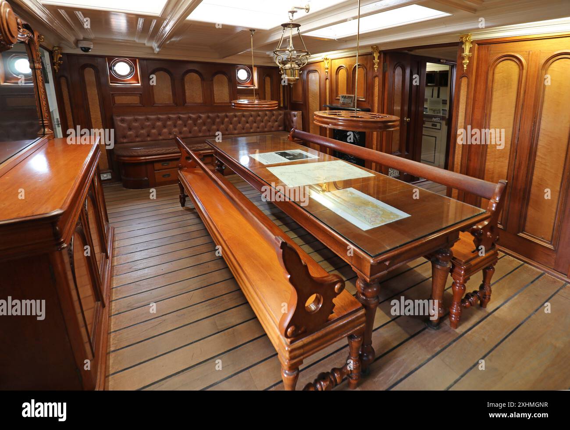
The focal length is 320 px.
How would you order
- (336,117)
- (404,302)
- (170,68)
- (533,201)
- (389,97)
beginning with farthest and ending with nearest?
(170,68), (389,97), (533,201), (404,302), (336,117)

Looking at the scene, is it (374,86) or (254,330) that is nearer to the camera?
(254,330)

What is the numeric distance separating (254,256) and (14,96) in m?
2.12

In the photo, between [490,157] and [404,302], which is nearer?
[404,302]

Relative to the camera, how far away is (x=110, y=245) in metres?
3.26

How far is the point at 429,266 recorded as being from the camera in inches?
121

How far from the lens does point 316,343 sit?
1600 millimetres

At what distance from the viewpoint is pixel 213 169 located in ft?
15.4

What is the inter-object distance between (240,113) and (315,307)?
19.7 ft

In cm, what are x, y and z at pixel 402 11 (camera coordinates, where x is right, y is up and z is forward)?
(139, 241, 380)

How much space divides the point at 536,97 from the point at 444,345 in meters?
2.44

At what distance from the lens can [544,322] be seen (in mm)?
2348

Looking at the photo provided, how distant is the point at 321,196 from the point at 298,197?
17 centimetres

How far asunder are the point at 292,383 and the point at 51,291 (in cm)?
116

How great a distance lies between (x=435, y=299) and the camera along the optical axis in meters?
2.23

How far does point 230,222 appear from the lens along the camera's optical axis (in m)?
2.72

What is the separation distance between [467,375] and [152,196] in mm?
4687

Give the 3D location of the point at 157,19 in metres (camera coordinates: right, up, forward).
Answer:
(-1.44, 2.20, 3.63)

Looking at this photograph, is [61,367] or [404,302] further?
[404,302]

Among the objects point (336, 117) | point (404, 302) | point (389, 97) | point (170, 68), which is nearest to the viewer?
point (336, 117)

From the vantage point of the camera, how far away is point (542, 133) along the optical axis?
2953mm

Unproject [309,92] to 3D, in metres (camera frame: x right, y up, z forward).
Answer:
(0.49, 2.48, 6.51)

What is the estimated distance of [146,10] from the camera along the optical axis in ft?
11.1
